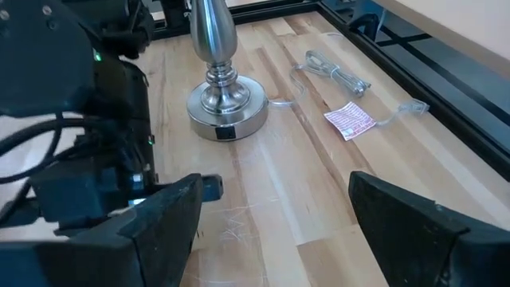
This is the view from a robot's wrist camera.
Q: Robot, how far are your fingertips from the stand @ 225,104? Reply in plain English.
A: My estimate: 28.3 cm.
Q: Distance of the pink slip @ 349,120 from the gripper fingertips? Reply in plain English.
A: Roughly 31.4 cm.
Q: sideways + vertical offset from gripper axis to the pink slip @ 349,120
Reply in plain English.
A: You'd move 13.4 cm to the right and 5.0 cm down.
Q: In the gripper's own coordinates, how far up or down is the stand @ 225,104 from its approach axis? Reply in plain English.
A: For the arm to point straight at the stand @ 225,104, its up/down shift in the end effector's frame is 2.4 cm down.
